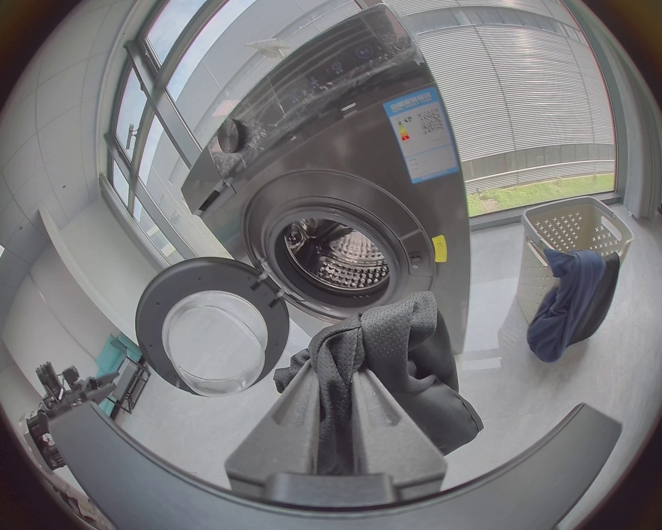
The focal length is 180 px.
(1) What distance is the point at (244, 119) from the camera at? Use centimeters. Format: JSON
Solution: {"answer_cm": 21.7}
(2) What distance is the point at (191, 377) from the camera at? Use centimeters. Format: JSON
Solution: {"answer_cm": 36.8}
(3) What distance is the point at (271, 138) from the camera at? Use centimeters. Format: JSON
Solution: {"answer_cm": 22.5}
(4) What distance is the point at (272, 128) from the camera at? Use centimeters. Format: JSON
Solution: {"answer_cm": 21.2}
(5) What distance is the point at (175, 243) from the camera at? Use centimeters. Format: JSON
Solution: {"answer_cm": 200.6}
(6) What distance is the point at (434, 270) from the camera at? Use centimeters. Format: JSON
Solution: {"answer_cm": 30.6}
